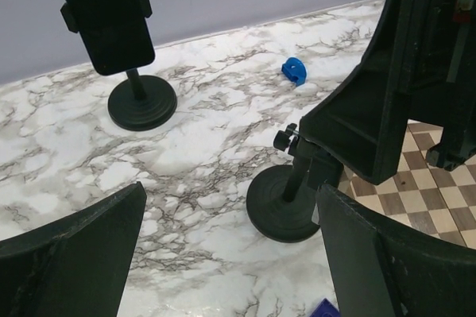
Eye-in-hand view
Q1. In Hebrew reading order, which of the phone or the blue clip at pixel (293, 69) would be read first?
A. the phone B. the blue clip
A1. B. the blue clip

Q2. Moving at the same steady speed straight from the camera, which could the gripper reach first, the phone or the blue clip?
A. the phone B. the blue clip
A2. A. the phone

Q3. To line the phone up vertically with the blue clip in the picture, must the phone slide to the left?
A. yes B. no
A3. B. no

